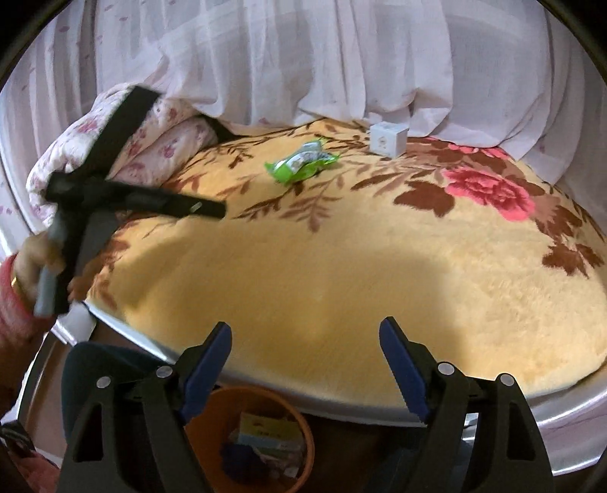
(1) nearer the camera? the folded floral quilt at 144,144 or the orange bin at 250,437
Solution: orange bin
(2) nearer the camera? the spot at pixel 208,208 or the spot at pixel 336,345
Solution: spot at pixel 336,345
(3) nearer the camera? the spot at pixel 258,449 or the spot at pixel 497,300
Solution: spot at pixel 497,300
(4) nearer the camera? the spot at pixel 335,74 or the spot at pixel 314,366
Solution: spot at pixel 314,366
(5) How far does the spot at pixel 467,366 lie from the point of view of this shot, in cm? No need to be exact. Digits only.
Solution: 12
(6) Straight-line distance, the orange bin at 250,437 to the spot at pixel 336,345, in cm? No need to be exact. Digits only.
Solution: 41
